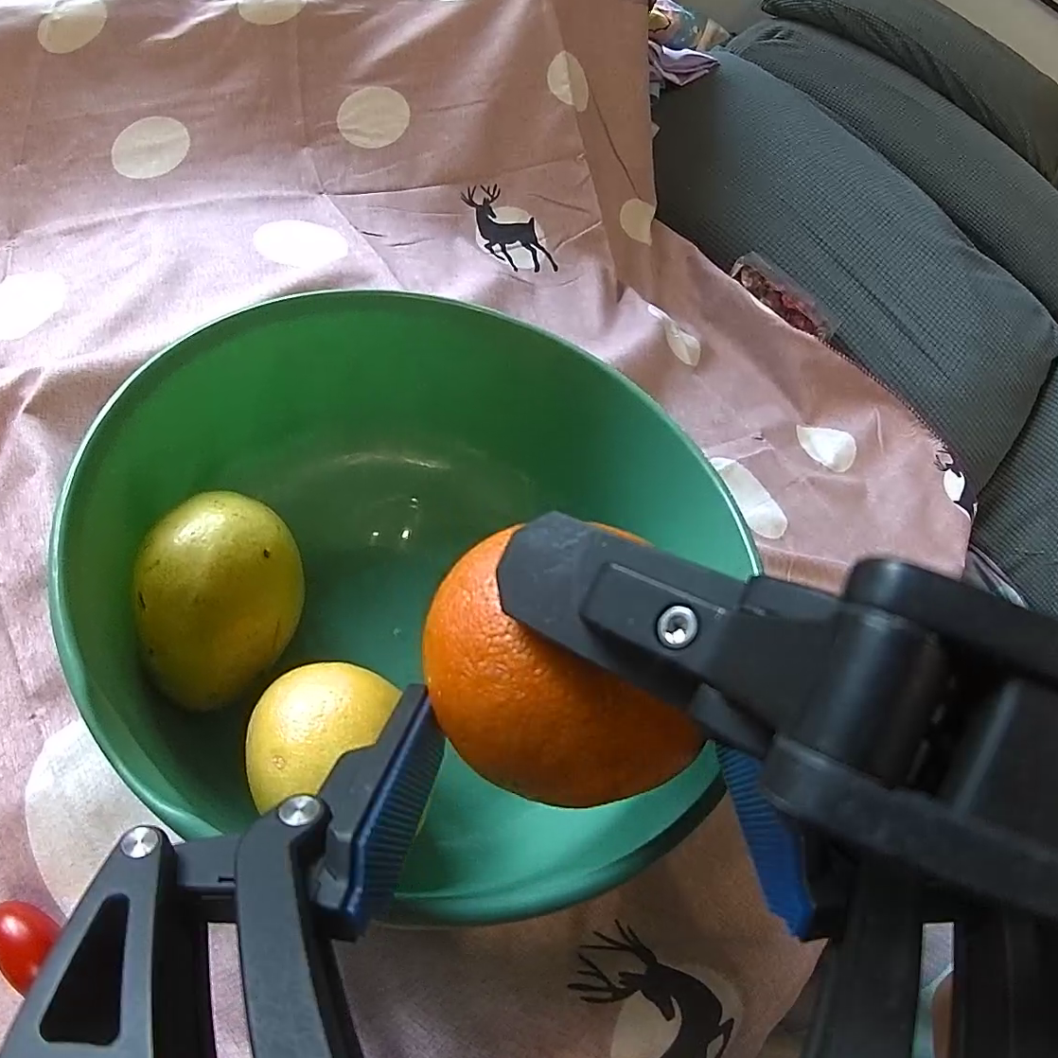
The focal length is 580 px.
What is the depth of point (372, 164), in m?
0.388
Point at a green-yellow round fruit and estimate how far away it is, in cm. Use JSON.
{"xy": [217, 583], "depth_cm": 12.9}
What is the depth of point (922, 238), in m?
0.537
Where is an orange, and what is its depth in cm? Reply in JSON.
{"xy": [558, 732], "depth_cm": 8.9}
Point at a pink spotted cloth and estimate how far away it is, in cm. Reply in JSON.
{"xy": [295, 155], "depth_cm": 34.7}
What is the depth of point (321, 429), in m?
0.203
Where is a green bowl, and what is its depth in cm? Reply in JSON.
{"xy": [400, 429], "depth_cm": 22.3}
